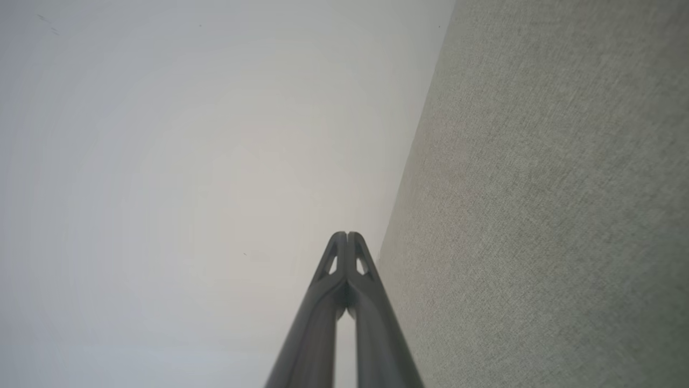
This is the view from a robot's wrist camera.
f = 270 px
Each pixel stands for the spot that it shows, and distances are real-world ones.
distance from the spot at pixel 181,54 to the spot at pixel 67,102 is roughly 22.7 cm
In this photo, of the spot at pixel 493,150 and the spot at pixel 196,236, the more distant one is the spot at pixel 196,236.
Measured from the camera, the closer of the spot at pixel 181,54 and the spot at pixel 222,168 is the spot at pixel 181,54.
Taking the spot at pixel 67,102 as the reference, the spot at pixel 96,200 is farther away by 8.3 cm.
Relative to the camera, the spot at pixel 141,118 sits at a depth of 47.6 cm.
